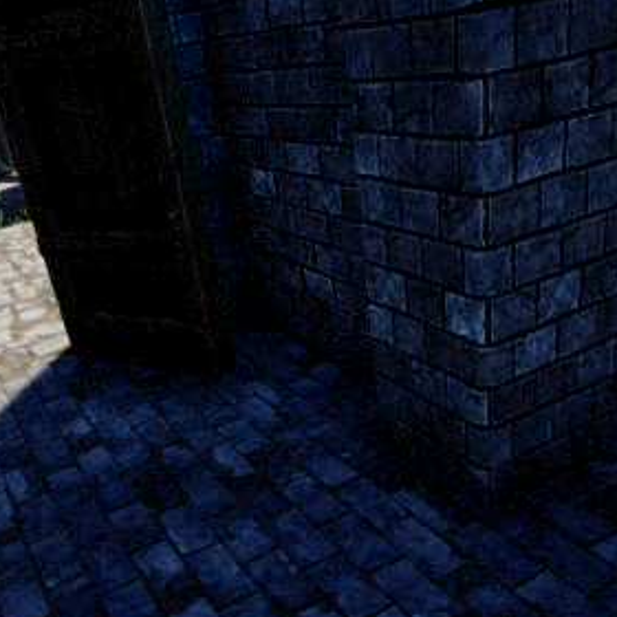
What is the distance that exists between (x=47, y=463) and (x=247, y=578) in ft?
5.29

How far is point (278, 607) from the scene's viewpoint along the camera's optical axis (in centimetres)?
254

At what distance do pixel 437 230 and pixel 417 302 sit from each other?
1.18ft

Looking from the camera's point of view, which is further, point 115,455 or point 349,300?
point 349,300

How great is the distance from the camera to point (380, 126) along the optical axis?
9.51 feet

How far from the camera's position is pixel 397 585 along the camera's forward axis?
102 inches

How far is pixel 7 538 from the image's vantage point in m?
3.15

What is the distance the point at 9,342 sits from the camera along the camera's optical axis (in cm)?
571

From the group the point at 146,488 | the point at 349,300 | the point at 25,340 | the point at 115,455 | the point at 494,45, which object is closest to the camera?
the point at 494,45

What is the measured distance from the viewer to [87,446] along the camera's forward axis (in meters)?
3.89

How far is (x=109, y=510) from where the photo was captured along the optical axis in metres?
3.27

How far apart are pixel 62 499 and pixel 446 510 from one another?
6.20ft

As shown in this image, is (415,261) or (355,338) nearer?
(415,261)

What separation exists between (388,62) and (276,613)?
6.83 ft

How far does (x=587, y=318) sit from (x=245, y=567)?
5.65 feet

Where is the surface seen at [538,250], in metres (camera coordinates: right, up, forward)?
(0.84, 0.19, 2.70)

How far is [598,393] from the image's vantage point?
312 cm

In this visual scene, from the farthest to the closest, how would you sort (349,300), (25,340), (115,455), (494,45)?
(25,340)
(349,300)
(115,455)
(494,45)

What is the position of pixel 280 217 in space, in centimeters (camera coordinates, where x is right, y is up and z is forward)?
(-19, 54, 455)

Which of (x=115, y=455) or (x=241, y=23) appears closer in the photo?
(x=115, y=455)

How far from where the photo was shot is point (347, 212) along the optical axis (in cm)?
386

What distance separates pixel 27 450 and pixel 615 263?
318 cm

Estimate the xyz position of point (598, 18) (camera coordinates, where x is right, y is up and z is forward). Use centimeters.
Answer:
(95, 93, 256)
